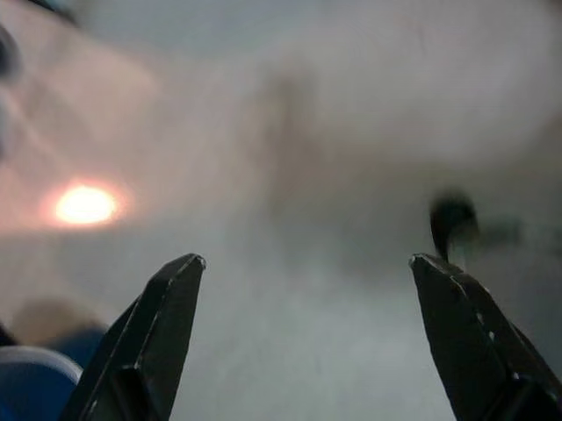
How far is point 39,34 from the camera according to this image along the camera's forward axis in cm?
80.7

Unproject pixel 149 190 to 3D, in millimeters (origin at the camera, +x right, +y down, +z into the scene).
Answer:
(-275, -38, 729)

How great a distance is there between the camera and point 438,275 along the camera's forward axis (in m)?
0.098

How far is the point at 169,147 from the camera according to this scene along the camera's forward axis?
727 millimetres

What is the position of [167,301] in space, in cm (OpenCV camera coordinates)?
(-2.7, 2.1, 8.2)

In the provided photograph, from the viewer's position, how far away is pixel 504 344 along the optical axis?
2.78 inches

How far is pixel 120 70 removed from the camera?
2.474ft

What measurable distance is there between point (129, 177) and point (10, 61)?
16.53 inches

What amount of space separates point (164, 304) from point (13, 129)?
3.261 ft

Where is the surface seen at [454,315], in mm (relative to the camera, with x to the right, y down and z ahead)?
(41, 26, 86)

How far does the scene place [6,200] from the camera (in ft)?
2.795

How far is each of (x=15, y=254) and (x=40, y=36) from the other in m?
0.509

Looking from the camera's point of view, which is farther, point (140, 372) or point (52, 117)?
point (52, 117)

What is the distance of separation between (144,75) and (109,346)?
78.1 centimetres

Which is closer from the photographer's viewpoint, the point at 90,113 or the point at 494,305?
the point at 494,305

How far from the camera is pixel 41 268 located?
81.2cm

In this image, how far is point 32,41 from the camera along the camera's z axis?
81.4 cm

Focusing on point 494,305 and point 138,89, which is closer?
point 494,305

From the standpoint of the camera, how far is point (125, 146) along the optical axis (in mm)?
753

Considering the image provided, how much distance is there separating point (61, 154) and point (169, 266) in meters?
0.855

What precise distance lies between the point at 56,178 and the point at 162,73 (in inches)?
13.60
